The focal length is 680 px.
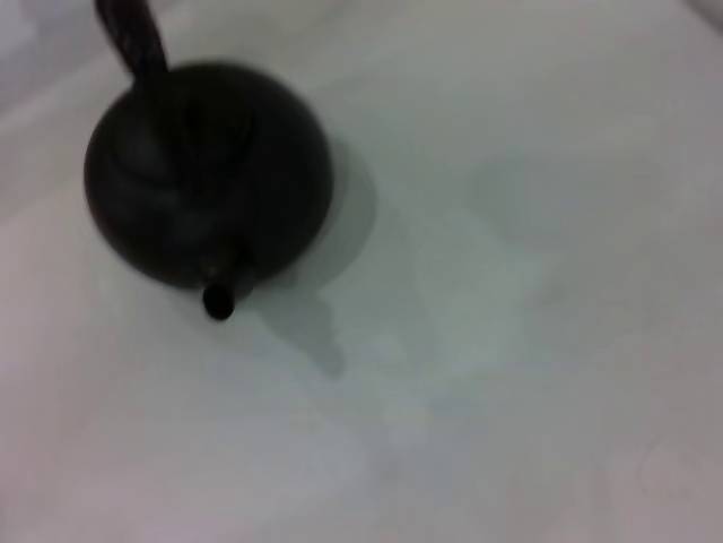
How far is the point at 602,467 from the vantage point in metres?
0.305

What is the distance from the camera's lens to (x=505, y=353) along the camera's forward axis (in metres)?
0.336

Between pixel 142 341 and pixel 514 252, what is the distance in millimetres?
204

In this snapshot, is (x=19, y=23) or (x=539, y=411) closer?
(x=539, y=411)

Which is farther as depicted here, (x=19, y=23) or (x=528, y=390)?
(x=19, y=23)

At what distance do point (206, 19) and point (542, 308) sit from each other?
0.310 metres

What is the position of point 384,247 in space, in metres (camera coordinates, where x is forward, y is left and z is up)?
(0.375, -0.008, 0.014)

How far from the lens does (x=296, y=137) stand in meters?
0.319

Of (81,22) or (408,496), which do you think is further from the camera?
(81,22)

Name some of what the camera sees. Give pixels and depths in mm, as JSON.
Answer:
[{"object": "teapot", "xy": [208, 170], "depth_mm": 296}]

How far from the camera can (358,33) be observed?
45.2 centimetres

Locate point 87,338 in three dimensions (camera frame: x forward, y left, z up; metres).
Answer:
(0.377, 0.154, -0.036)

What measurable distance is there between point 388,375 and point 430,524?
7.2cm

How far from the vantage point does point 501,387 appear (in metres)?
0.329

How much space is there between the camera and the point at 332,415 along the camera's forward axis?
1.102ft

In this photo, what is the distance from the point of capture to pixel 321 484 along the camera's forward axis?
32.1cm

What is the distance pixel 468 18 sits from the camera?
444mm

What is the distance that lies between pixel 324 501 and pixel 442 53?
0.278 metres
